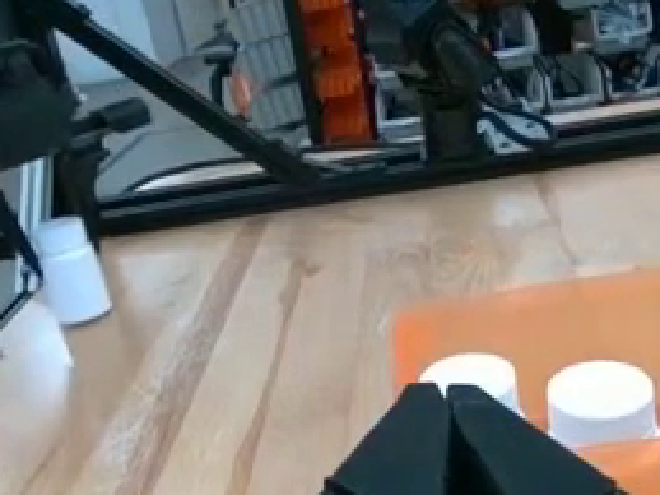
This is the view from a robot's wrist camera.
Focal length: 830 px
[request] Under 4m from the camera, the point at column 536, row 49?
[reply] Yes.
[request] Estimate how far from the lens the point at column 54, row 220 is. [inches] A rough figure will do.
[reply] About 25in.
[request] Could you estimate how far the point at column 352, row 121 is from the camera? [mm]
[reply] About 2870mm.
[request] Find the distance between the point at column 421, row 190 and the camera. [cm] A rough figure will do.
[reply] About 74cm.
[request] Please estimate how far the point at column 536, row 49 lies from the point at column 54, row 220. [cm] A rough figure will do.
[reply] About 197cm.
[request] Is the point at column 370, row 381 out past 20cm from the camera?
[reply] Yes.
